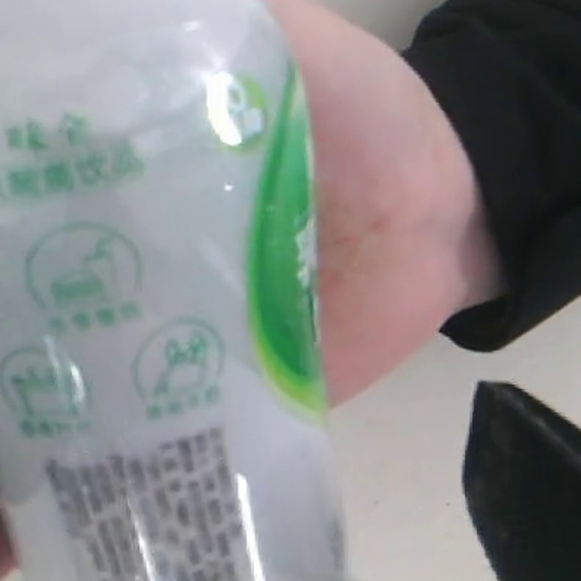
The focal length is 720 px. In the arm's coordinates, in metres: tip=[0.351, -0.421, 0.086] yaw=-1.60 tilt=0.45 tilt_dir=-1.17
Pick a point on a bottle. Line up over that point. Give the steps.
Bottle: at (122, 288)
Spot straight below the gripper: (87, 291)
Error right in the image ≈ -0.024 m (measured parallel to the ground, though from here the point appears right of the landing spot)
Error up in the image ≈ 0.032 m
Image right, in the arm's axes = (cos(yaw), sin(yaw)) = (cos(-1.60), sin(-1.60)) = (-0.029, -1.000)
Image up, in the arm's axes = (-sin(yaw), cos(yaw)) = (1.000, -0.029)
Move = error right · image right + error up · image up = -0.024 · (-0.029, -1.000) + 0.032 · (1.000, -0.029) = (0.033, 0.023) m
Target = tip + move = (0.351, -0.421) + (0.033, 0.023) = (0.384, -0.398) m
Distance to move = √(0.033² + 0.023²) = 0.040 m
Lined up before moving (within 0.02 m)? 0.040 ≥ 0.02, so no
